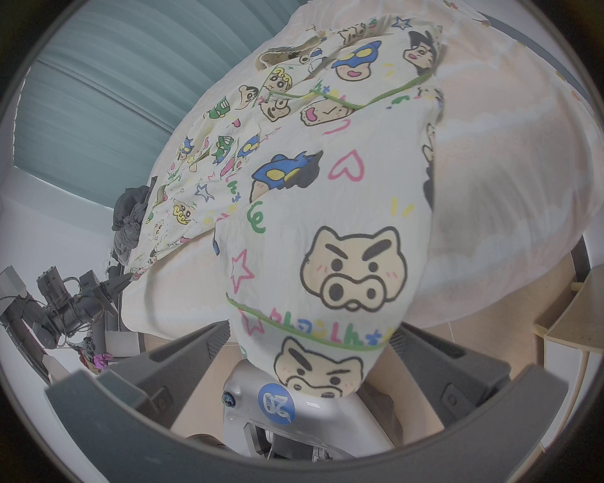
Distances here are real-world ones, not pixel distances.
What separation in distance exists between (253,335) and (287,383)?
3.7cm

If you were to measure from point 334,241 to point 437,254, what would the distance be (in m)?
0.053

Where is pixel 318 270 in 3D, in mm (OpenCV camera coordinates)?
(8, 15, 82)

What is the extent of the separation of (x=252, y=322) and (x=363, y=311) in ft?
0.222

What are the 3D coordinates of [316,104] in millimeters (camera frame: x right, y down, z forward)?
(13, -119, 115)

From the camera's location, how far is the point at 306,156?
0.336 feet

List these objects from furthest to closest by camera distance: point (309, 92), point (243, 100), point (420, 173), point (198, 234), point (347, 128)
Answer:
point (243, 100)
point (198, 234)
point (309, 92)
point (347, 128)
point (420, 173)

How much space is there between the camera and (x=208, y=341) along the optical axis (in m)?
0.066

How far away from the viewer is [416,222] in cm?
6.1

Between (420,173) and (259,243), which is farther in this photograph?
(259,243)

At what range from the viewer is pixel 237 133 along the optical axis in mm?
191

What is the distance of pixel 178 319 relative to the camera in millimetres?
190

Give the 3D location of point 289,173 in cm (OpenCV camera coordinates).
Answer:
(-0.9, -4.7, 10.7)

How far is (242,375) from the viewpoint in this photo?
31.9 cm

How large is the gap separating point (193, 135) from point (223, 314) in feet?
1.107

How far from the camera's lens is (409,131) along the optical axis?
0.068 m

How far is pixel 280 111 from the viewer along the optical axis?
0.147 metres

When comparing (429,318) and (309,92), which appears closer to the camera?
(429,318)

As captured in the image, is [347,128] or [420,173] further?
[347,128]

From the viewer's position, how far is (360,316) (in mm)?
72

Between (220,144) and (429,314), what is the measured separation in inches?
11.96

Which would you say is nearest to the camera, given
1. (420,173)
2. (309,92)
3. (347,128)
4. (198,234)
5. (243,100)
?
(420,173)

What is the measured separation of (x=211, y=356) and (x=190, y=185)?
11.57 inches
